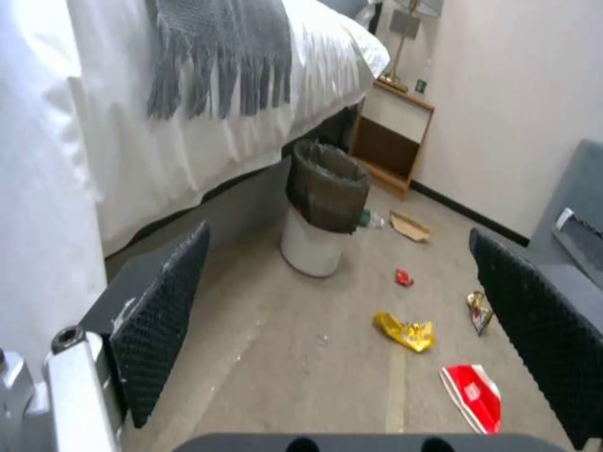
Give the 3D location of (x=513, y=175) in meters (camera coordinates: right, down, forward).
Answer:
(1.278, -0.240, 1.821)

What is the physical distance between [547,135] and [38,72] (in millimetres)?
2191

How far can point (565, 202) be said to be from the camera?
5.358ft

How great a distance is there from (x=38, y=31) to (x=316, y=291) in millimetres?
747

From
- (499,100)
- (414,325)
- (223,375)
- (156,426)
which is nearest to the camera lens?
(156,426)

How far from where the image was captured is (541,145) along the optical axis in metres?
1.730

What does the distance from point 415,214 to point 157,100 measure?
153.8 cm

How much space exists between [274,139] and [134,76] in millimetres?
423

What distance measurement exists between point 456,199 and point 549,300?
83.04 inches

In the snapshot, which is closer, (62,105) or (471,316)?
(62,105)

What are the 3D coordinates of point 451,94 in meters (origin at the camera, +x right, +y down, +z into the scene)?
(0.893, -0.597, 1.803)

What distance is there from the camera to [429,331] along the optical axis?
861mm

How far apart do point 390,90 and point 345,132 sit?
0.293 m

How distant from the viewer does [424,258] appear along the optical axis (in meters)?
1.314

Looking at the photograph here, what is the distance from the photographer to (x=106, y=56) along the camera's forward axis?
324 mm

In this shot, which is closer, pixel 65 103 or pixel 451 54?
pixel 65 103

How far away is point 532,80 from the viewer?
1.659m

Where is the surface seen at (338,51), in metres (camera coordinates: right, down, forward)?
(0.139, -0.494, 1.136)

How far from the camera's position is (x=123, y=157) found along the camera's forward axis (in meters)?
0.368

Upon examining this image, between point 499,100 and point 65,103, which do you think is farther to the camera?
point 499,100

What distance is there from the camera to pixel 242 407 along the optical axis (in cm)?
55.8

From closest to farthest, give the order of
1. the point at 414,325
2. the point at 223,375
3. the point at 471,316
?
1. the point at 223,375
2. the point at 414,325
3. the point at 471,316

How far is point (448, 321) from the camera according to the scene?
101.2 cm
